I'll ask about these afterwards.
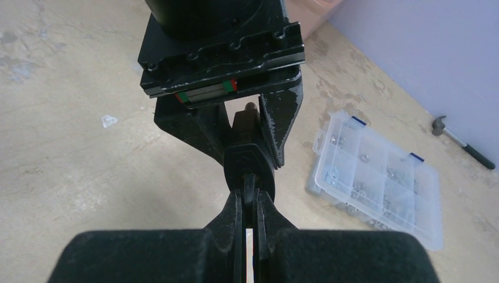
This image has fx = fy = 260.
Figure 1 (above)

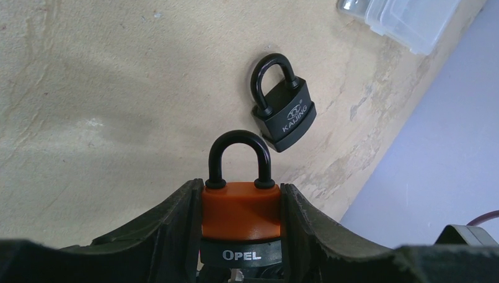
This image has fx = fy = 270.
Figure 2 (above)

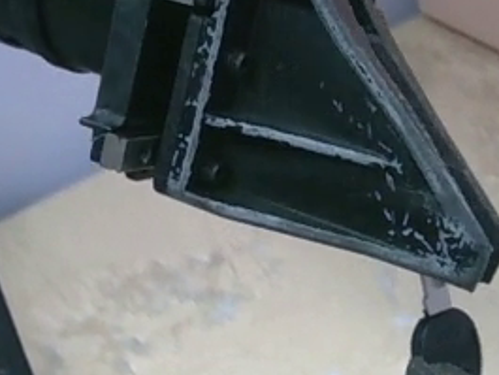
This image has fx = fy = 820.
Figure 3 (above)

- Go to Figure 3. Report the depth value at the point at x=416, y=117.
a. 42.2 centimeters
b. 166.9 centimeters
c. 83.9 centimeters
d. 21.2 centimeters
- d
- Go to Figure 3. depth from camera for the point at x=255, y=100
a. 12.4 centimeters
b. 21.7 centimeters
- b
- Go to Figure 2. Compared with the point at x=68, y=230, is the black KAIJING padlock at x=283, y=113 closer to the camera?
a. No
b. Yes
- a
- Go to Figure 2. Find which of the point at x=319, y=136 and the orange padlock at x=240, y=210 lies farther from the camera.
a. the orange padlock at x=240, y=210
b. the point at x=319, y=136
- b
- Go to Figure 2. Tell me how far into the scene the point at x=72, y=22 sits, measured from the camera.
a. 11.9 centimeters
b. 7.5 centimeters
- a
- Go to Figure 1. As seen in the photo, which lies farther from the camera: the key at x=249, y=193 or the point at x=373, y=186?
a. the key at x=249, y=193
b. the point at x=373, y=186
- b
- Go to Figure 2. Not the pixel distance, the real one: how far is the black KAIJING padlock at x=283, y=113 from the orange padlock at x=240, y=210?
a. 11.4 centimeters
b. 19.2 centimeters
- a
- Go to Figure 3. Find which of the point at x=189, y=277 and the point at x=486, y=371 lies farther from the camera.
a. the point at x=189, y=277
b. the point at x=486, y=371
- a
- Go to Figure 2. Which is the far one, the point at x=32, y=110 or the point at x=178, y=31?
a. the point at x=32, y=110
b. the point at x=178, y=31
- b
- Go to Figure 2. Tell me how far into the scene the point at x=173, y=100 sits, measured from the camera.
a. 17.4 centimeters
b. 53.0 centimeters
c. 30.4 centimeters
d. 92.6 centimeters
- a
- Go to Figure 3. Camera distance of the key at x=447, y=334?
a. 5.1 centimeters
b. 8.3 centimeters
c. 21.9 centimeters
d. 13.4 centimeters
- c
